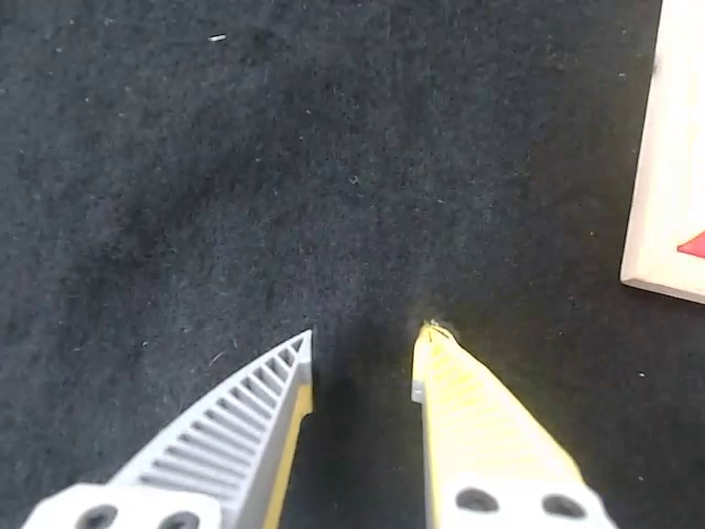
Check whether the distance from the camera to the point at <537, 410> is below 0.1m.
no
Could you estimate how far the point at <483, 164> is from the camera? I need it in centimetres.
The depth is 13.9cm.
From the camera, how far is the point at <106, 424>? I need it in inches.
I'd estimate 5.1in.
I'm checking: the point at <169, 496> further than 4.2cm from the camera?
yes
